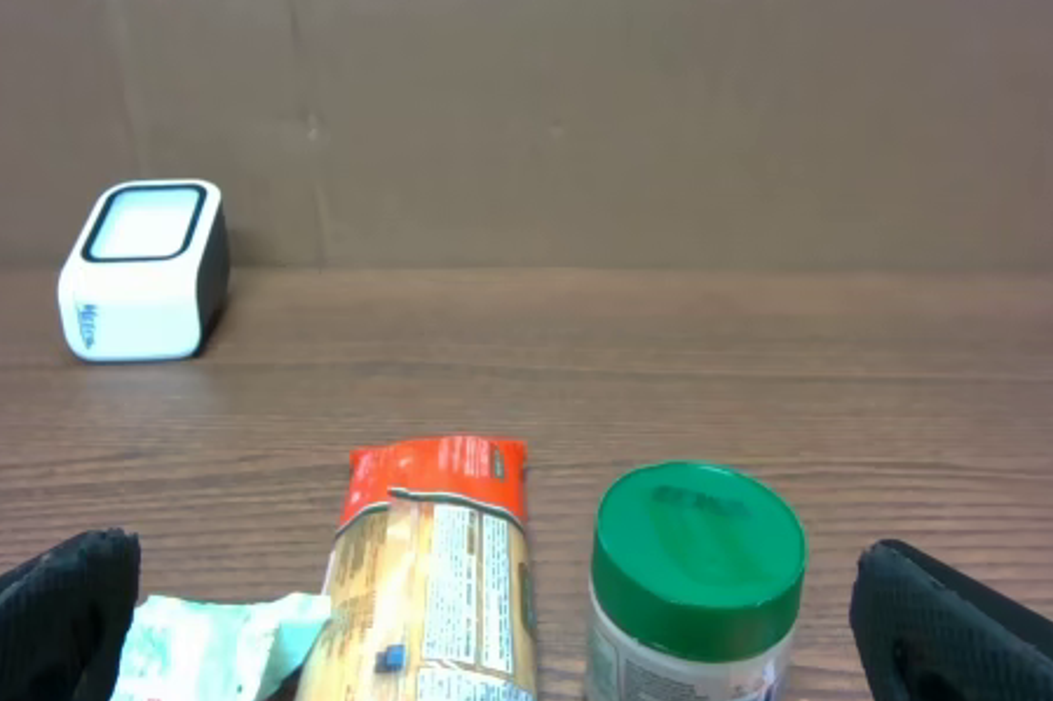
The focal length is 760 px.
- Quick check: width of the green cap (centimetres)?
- About 6.1 cm
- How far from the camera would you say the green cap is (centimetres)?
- About 23.5 cm
